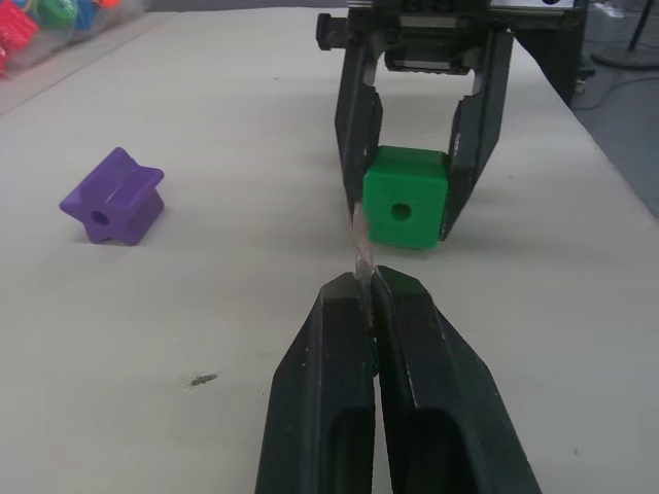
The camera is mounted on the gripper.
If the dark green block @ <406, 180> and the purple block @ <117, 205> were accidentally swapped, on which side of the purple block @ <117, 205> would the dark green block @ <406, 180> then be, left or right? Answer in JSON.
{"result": "left"}
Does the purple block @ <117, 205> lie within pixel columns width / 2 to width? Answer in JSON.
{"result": "no"}
